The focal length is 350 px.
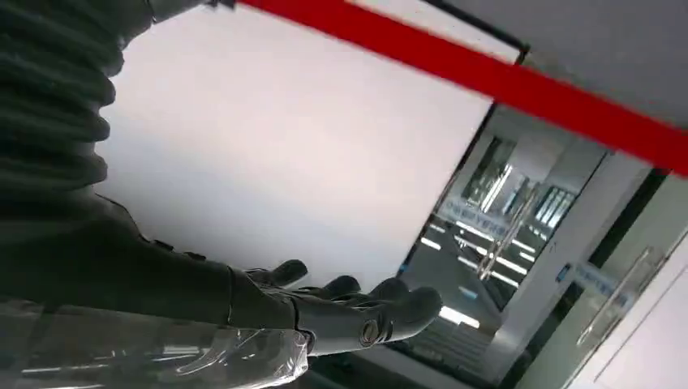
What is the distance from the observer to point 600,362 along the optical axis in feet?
7.885

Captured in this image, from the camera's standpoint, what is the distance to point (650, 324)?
2.338m

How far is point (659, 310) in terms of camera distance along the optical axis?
2.315 metres

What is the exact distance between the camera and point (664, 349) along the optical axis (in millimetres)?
2370
